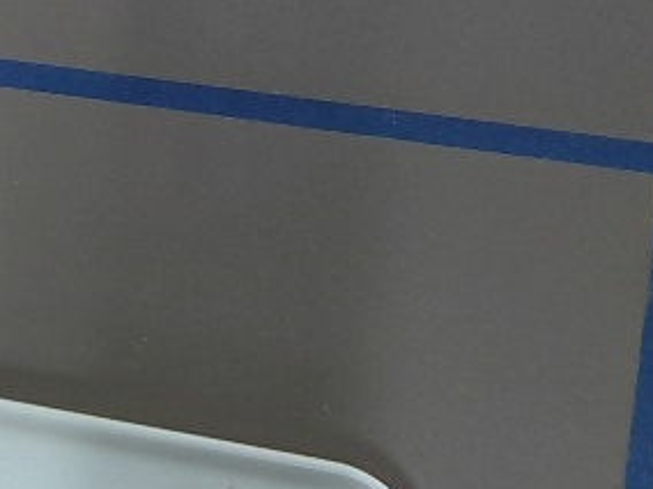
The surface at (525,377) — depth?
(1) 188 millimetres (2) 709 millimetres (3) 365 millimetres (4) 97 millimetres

(3) 365 millimetres

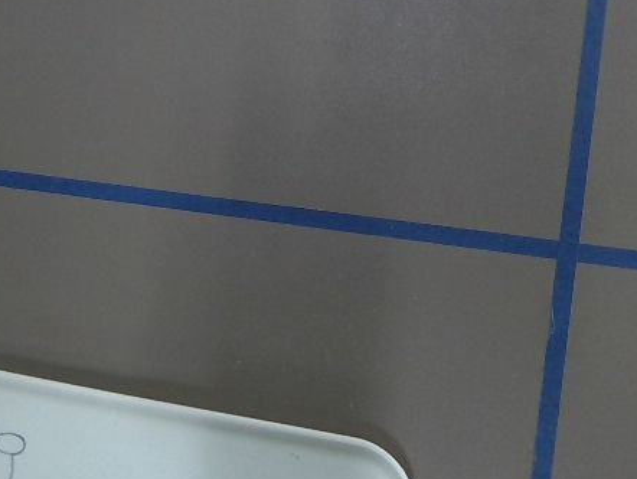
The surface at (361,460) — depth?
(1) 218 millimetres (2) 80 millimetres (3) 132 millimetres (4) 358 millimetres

(4) 358 millimetres

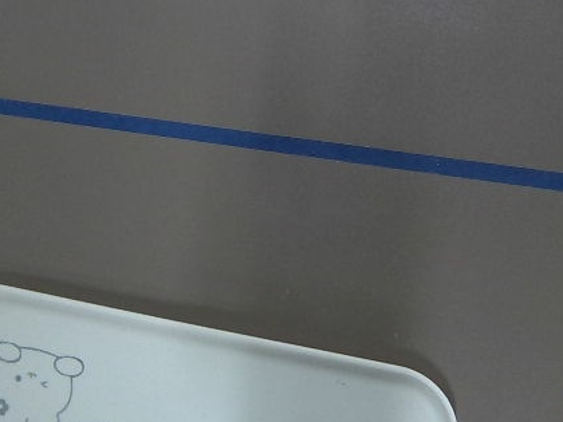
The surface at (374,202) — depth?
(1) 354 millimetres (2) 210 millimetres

(1) 354 millimetres

